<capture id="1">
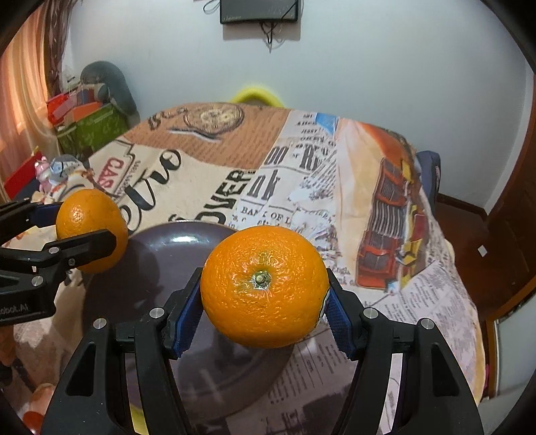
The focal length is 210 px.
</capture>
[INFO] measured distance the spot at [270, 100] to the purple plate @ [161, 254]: 107.6 centimeters.
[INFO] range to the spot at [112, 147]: 31.6 centimeters.
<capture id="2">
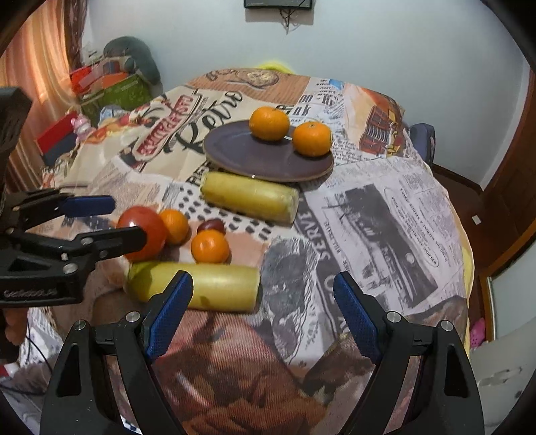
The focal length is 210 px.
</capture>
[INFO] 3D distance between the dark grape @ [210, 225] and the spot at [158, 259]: 6.2 centimeters.
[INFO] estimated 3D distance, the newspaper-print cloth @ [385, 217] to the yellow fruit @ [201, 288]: 22.6 centimeters.
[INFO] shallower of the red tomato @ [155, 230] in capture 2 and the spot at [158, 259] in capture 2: The red tomato @ [155, 230] in capture 2.
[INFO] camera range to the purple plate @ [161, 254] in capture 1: 19.3 centimeters.
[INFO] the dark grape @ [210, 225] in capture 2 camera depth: 19.4 centimeters.
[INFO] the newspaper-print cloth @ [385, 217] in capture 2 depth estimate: 22.9 centimeters.
